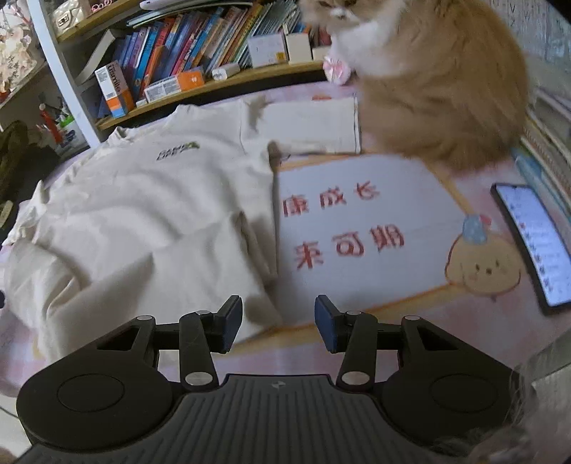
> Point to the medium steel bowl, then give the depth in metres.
not in view
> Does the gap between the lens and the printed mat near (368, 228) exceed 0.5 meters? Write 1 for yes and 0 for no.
0
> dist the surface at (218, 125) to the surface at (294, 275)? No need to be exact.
0.33 meters
